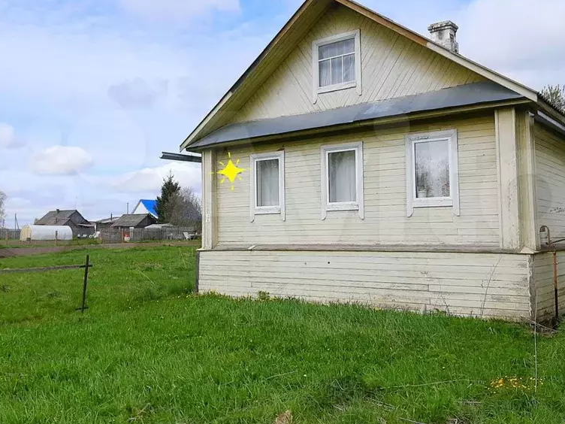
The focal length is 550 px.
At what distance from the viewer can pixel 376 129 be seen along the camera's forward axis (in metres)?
10.7

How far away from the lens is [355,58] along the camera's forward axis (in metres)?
11.4

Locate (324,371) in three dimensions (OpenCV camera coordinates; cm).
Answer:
(47, 176, 614)

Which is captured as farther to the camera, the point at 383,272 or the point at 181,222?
the point at 181,222

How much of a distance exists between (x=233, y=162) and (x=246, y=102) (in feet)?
5.05

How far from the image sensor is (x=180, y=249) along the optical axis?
3126cm

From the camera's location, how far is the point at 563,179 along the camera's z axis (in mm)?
11582

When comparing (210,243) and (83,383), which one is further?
(210,243)

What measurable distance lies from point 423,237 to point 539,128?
3.12 meters

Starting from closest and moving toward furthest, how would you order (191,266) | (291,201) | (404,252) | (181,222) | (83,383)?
1. (83,383)
2. (404,252)
3. (291,201)
4. (191,266)
5. (181,222)

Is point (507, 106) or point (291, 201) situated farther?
point (291, 201)

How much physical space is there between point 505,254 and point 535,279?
1.95 ft

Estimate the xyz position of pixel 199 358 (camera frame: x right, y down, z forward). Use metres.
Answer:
(-1.02, 1.80, 6.80)

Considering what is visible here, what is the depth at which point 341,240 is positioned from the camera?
11.1 meters

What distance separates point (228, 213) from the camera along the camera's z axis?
13.1 m

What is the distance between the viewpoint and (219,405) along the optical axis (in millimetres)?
5157

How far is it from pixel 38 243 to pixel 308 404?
44.2 meters

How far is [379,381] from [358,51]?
765cm

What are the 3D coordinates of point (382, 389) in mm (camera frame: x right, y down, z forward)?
(994, 1749, 5499)

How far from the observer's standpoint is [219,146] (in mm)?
13096

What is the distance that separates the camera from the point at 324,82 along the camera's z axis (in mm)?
11987

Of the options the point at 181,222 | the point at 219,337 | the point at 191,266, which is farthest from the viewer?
the point at 181,222

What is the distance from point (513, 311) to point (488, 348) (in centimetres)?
194
